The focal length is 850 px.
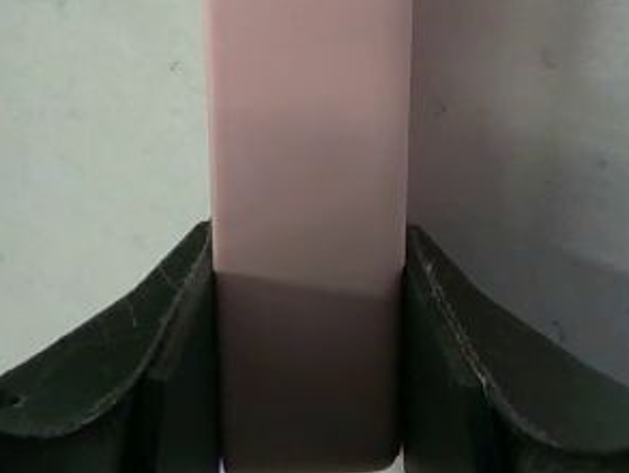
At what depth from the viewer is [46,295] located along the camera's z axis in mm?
234

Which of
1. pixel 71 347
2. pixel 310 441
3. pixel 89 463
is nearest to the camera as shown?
pixel 89 463

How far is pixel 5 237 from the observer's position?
0.784 feet

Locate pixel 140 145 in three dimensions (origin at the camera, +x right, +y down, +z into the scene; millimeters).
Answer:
(-39, -21, 191)

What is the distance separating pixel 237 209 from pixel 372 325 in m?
0.03

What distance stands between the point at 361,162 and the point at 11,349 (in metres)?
0.18

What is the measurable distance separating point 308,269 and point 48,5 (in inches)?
4.66

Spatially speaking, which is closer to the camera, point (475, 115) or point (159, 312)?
point (159, 312)

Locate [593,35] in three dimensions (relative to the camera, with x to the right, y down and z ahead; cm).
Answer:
(4.1, -2.9, 12.1)

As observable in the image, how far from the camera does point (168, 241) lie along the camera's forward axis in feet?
0.64

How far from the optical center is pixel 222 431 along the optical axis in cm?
12.5

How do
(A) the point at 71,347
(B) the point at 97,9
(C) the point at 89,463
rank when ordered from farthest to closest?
(B) the point at 97,9
(A) the point at 71,347
(C) the point at 89,463

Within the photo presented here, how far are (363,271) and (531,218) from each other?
0.117ft

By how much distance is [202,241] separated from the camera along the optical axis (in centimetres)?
13.1

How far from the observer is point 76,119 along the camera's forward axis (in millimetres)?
203

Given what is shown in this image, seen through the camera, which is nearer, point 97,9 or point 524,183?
point 524,183

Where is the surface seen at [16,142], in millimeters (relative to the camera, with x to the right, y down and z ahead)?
(-79, -25, 222)

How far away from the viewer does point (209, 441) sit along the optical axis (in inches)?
4.77

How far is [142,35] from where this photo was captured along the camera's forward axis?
0.590 feet

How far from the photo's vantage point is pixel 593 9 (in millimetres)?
120

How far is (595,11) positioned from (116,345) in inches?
3.18

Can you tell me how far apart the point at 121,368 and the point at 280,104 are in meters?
0.04
